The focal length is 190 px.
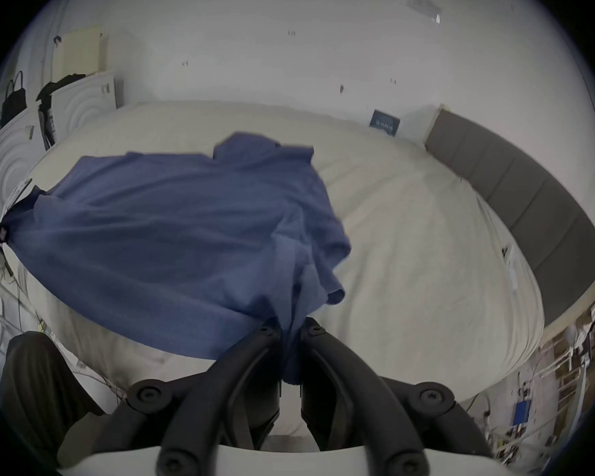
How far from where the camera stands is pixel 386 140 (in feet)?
2.399

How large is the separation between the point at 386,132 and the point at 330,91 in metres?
0.403

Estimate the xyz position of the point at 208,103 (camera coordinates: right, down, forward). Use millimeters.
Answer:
(-434, -665, 729)

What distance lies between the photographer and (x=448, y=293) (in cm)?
22.2

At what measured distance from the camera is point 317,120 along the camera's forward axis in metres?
0.716

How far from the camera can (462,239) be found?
1.035ft

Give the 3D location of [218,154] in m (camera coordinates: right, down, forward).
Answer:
(-0.144, -0.152, 0.310)

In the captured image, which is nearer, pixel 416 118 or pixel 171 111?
pixel 171 111

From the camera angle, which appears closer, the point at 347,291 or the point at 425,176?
the point at 347,291

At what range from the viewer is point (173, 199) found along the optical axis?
0.710 feet

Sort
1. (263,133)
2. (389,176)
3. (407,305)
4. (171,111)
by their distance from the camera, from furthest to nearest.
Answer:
(171,111)
(263,133)
(389,176)
(407,305)

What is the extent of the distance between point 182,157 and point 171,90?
1175 mm

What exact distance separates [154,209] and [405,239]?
1.211 ft

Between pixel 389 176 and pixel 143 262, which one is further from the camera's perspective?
pixel 389 176

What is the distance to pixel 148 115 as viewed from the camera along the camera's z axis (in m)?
0.542

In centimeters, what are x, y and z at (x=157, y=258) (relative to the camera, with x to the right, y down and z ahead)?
(-14.8, 2.1, 16.8)

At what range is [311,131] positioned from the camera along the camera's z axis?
548 millimetres

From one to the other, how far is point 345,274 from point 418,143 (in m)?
1.154

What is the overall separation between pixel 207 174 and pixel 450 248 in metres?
0.442

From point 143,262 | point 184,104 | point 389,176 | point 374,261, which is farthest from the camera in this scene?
point 184,104

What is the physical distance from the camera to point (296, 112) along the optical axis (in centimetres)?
78.5

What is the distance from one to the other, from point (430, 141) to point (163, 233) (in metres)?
1.249

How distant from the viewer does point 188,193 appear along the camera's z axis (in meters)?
0.228
